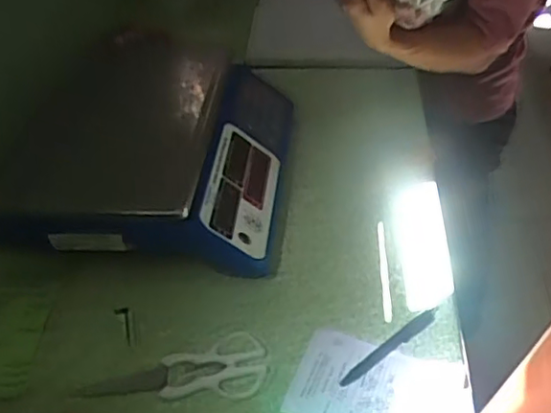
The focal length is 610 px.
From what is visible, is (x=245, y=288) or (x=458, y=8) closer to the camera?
(x=245, y=288)

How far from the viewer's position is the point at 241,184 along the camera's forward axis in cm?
76.2

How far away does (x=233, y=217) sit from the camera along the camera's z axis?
0.726 meters

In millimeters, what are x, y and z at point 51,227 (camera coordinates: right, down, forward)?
(-255, 24, 717)

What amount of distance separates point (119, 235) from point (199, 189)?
10.4 cm

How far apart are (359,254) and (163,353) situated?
0.263 metres

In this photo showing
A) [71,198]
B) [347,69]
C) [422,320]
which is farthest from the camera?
[71,198]

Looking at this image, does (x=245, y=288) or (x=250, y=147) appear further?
(x=250, y=147)

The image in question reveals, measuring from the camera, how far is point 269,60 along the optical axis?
41.64 inches

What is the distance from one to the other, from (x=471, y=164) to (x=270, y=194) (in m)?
0.511

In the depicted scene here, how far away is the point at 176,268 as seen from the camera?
728 mm

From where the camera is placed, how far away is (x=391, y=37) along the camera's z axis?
2.722 feet

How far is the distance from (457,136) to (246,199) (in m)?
0.490

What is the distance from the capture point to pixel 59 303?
2.413 feet

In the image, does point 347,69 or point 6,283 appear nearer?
point 6,283

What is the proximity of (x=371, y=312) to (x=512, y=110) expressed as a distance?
0.590 meters

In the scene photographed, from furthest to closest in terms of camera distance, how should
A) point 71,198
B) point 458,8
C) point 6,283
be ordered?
point 71,198 > point 458,8 > point 6,283

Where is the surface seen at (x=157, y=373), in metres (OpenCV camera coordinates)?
(-0.124, 0.176, 0.658)

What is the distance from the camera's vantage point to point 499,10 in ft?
2.814

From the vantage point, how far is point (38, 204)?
1165mm

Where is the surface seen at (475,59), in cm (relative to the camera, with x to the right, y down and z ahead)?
(29.4, -21.5, 88.4)

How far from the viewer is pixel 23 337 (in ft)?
2.353

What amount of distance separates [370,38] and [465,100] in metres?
0.273
